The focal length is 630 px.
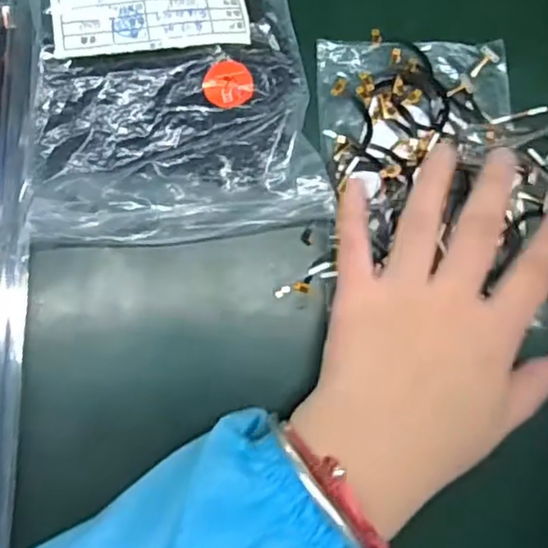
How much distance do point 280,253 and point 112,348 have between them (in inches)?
3.56

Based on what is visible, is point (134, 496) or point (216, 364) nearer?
point (134, 496)

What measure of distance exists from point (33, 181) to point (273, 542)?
0.18 meters

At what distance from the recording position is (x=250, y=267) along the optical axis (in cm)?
30.8

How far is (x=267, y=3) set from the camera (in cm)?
31.2

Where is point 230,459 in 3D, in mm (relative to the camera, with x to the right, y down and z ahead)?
(-18, 65, 252)

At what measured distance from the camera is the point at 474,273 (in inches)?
11.12

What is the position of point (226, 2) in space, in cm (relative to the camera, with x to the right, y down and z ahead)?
(-2.4, -13.9, 30.2)

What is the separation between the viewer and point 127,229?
292mm

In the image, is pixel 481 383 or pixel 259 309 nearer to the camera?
pixel 481 383

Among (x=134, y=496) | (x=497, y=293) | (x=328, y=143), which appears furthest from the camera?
(x=328, y=143)

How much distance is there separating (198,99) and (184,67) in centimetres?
1.8

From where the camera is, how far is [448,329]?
0.893 ft

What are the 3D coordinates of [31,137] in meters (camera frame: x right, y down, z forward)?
(-0.118, -0.066, 0.289)

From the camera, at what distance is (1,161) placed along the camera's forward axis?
29.0 centimetres

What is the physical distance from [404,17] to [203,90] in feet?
0.40

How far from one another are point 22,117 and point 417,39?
0.21m

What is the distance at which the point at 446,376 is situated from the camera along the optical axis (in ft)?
0.89

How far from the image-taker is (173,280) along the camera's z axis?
1.005 feet

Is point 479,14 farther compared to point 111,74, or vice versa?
point 479,14

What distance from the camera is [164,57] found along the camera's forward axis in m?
0.30

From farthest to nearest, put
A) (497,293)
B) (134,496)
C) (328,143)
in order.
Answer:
(328,143) → (497,293) → (134,496)

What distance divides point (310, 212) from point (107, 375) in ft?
0.40
